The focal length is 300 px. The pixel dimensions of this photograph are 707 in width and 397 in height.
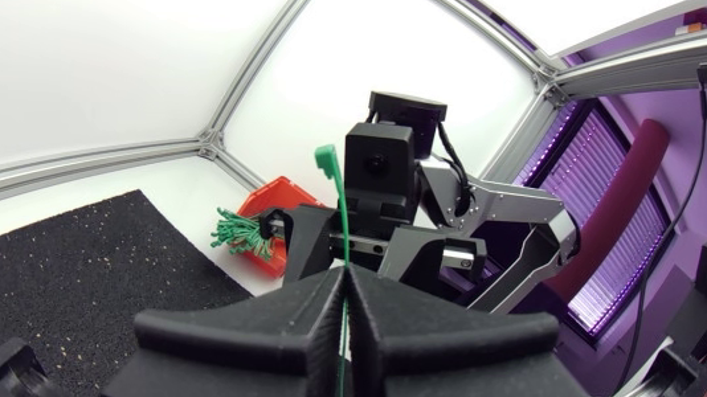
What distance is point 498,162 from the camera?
0.73m

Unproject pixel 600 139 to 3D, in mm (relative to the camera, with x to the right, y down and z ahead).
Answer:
(2345, -535, 2093)

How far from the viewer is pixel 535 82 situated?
0.67 meters

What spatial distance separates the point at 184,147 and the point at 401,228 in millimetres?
718

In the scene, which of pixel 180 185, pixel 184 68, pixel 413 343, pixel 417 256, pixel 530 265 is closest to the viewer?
pixel 413 343

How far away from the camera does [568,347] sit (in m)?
2.12

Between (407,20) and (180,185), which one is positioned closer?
(180,185)

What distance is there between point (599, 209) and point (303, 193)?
2311mm

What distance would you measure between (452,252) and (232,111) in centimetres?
80.7

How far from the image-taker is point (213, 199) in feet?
2.21

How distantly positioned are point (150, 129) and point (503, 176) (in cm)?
90.0

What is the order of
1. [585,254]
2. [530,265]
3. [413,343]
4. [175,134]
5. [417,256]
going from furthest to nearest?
[585,254] > [175,134] > [530,265] > [417,256] > [413,343]

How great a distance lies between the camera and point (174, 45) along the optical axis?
18.54 inches

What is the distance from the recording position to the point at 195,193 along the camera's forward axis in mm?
631

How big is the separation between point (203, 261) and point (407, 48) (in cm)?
69.5

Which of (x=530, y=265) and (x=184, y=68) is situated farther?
(x=184, y=68)

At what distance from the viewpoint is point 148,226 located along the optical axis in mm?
431

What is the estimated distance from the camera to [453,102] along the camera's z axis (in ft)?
2.42

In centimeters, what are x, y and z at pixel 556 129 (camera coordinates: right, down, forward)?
(184.7, -61.4, 222.1)

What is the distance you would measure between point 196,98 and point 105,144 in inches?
11.17

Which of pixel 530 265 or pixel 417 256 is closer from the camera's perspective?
pixel 417 256

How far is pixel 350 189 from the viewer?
21.3 centimetres

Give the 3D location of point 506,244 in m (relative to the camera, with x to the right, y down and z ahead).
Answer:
(1.012, 0.306, 1.792)
